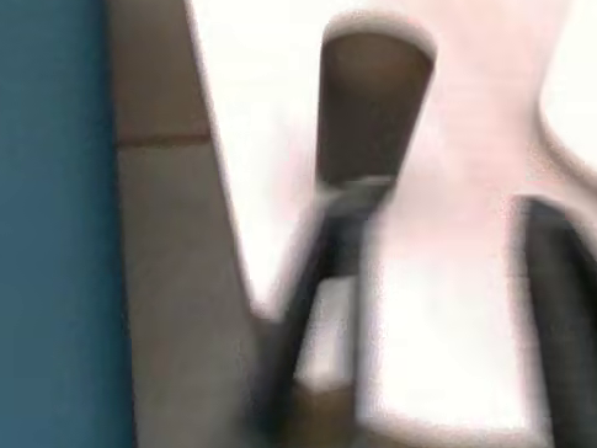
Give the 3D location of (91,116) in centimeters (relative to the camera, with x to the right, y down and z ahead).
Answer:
(-27.3, -14.3, 110.2)

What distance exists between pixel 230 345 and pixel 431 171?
86.9 cm

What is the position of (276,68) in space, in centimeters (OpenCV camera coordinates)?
(-1.7, -13.3, 69.6)

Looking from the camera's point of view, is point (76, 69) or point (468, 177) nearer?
point (468, 177)

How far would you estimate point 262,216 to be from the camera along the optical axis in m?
0.564

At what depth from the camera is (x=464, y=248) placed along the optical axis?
562 mm

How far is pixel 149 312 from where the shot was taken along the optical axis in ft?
4.826

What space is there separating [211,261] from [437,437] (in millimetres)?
1148

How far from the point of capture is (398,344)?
494mm

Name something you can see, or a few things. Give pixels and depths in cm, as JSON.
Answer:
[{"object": "cup", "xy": [374, 100], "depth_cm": 50.6}]

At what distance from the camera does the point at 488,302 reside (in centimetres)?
52.7

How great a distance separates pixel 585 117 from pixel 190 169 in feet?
4.067

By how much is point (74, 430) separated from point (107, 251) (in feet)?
0.801

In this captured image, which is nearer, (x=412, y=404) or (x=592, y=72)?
(x=412, y=404)

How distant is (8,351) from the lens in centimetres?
80.0

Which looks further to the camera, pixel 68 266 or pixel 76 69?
pixel 76 69

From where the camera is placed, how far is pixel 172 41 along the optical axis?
162.4 cm

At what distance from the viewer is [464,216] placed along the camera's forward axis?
0.586 metres
